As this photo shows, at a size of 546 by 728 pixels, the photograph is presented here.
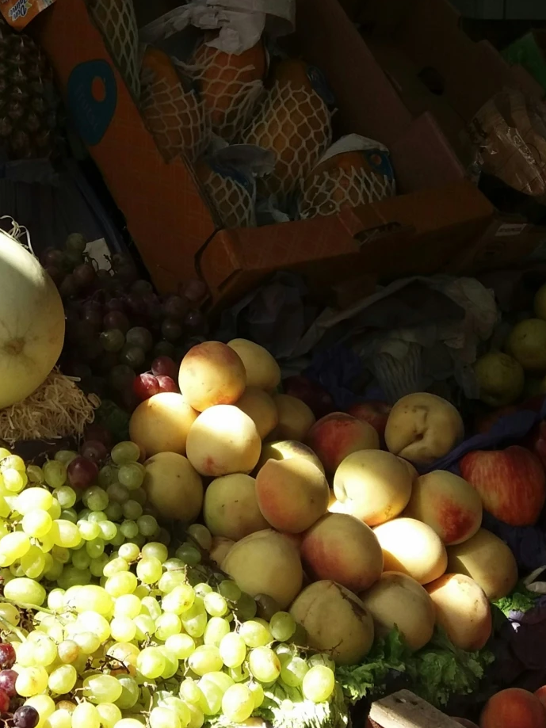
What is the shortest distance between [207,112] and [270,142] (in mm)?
178

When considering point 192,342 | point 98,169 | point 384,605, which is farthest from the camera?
point 98,169

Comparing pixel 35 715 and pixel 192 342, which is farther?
pixel 192 342

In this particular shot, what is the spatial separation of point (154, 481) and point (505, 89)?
182 centimetres

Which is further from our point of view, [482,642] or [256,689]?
[482,642]

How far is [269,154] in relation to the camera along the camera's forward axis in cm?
313

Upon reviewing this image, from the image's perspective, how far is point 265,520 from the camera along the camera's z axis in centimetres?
233

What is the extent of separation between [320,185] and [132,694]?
5.37 feet

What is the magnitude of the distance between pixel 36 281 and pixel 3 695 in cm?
82

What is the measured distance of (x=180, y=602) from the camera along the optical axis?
78.0 inches

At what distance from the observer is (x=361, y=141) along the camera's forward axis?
10.3 feet

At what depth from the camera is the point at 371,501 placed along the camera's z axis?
2.38 m

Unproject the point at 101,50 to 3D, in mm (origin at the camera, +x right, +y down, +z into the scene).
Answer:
(-402, -735, 2931)

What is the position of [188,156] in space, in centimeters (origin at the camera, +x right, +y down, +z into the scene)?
(-20, -50, 305)

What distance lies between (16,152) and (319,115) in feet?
2.64

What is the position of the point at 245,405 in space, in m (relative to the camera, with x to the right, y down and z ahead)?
(-0.06, 0.08, 2.49)

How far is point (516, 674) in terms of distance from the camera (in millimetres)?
2390

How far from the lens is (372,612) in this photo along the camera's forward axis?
7.33 ft

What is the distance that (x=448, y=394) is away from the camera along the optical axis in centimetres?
310

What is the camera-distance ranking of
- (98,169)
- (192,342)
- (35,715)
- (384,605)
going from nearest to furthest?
1. (35,715)
2. (384,605)
3. (192,342)
4. (98,169)

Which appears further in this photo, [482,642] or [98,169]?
[98,169]

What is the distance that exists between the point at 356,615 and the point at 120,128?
1305mm

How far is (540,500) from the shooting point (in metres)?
2.54
